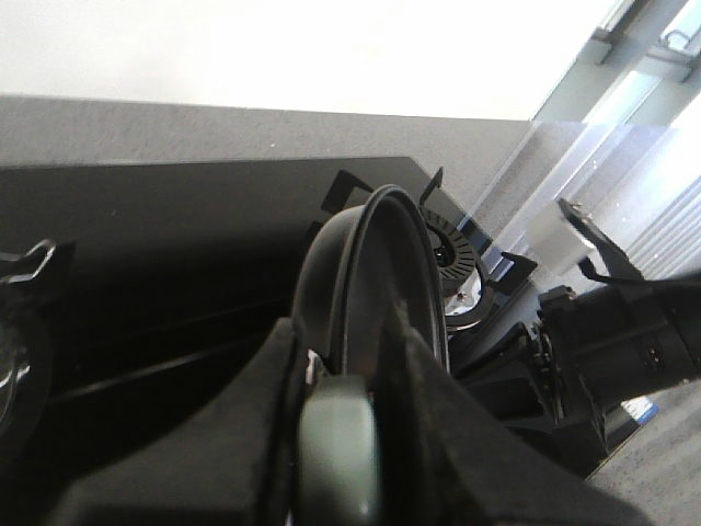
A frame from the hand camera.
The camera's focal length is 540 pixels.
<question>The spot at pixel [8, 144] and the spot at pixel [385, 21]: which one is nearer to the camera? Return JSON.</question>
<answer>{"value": "spot at pixel [8, 144]"}</answer>
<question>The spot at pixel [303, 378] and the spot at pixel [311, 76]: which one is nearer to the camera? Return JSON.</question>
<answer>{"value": "spot at pixel [303, 378]"}</answer>
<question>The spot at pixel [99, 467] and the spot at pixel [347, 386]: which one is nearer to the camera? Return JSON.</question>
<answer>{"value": "spot at pixel [347, 386]"}</answer>
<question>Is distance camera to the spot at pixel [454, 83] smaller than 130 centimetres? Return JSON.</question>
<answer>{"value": true}</answer>
